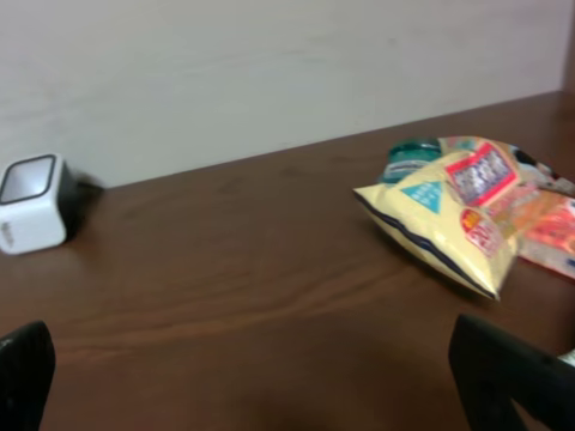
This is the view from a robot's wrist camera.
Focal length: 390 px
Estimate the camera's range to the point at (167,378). Its depth is about 285 mm.
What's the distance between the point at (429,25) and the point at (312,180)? approx 279 mm
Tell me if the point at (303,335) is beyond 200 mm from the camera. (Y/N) Y
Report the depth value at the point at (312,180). Roughly 524 mm from the viewpoint.
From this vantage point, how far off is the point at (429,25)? Maybe 565 mm.
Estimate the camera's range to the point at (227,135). That's 584 mm.
